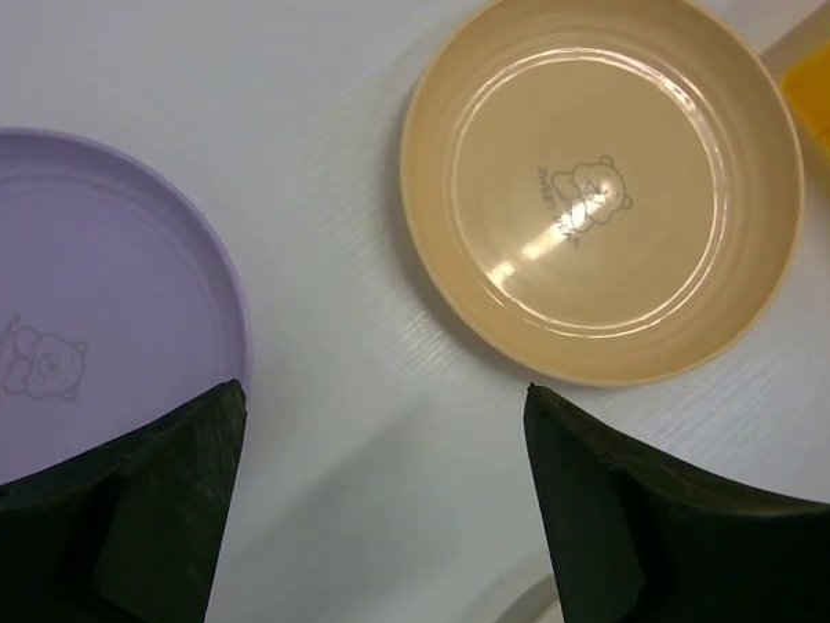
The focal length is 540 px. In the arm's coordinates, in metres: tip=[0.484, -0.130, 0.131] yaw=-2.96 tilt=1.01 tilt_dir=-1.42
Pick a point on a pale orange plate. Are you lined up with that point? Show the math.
Pale orange plate: at (600, 186)
Going straight down, the gripper lands at: (386, 401)
Error right in the picture ~ 0.110 m
Error up in the picture ~ 0.109 m
Picture right, in the arm's axes = (cos(yaw), sin(yaw)) = (cos(-2.96), sin(-2.96)) = (-0.984, -0.181)
Picture up, in the arm's axes = (-sin(yaw), cos(yaw)) = (0.181, -0.984)
Move = error right * picture right + error up * picture up = 0.110 * (-0.984, -0.181) + 0.109 * (0.181, -0.984) = (-0.089, -0.127) m
Target = tip + move = (0.484, -0.130) + (-0.089, -0.127) = (0.395, -0.257) m
Length of the move = sqrt((-0.089)**2 + (-0.127)**2) = 0.155 m
Lined up (within 0.02 m)? 0.155 >= 0.02, so no
